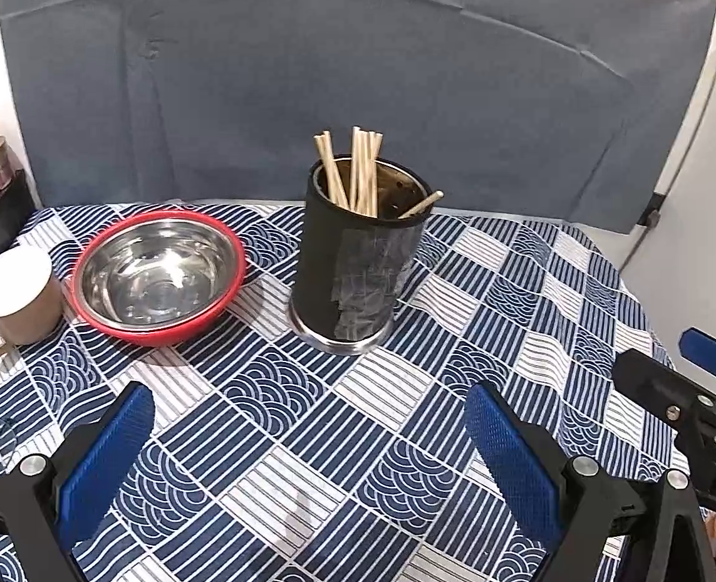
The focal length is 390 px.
Query: does point (51, 309) exceed 0.2 metres in distance from the camera
Result: Yes
Query: Depth estimate for point (416, 70), please.
Result: Roughly 0.420 metres
Query: Tell me how much more distant point (32, 199) is than point (270, 30).
Result: Roughly 0.067 metres
